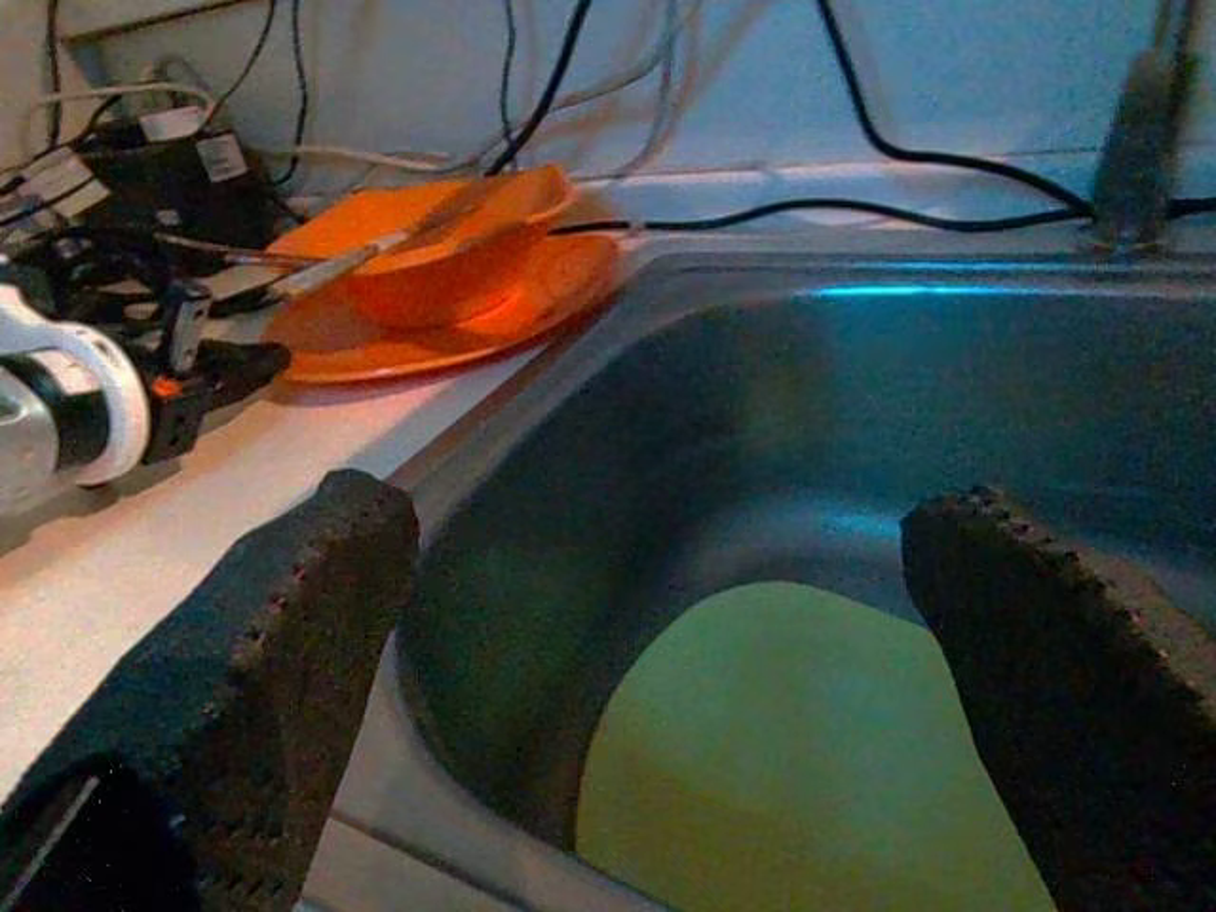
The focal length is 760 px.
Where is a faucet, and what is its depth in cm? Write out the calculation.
Position in the image: (1133, 181)
Opposite edges: (1114, 119), (1178, 130)
Apparent span = √((1178 − 1114)² + (130 − 119)²) = 65 px
True span ≈ 2.9 cm
Distance from the camera = focal length × true span / apparent span = 760 × 2.9 / 65 = 33.9 cm
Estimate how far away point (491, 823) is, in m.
0.18
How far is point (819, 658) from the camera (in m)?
0.39
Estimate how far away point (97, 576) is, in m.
0.29
